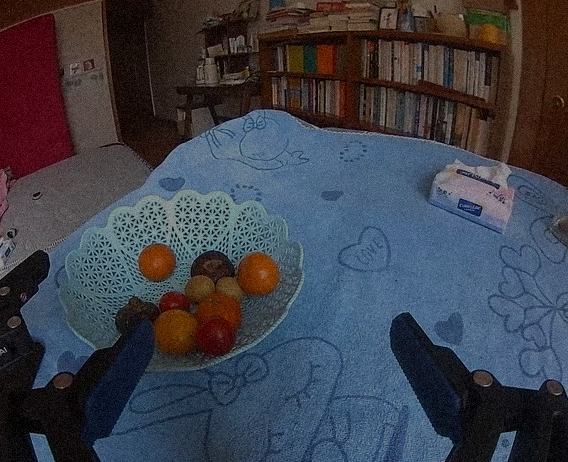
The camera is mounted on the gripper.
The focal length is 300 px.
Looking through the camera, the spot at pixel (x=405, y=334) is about 98 mm away.
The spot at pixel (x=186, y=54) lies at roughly 3248 mm from the camera.
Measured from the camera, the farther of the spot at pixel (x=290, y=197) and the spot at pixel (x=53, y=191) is the spot at pixel (x=53, y=191).
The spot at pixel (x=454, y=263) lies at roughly 299 mm from the camera.
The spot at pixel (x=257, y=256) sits 250 mm from the camera.
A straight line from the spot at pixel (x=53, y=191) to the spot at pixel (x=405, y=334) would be 1938 mm long.
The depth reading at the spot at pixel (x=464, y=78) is 989 mm.
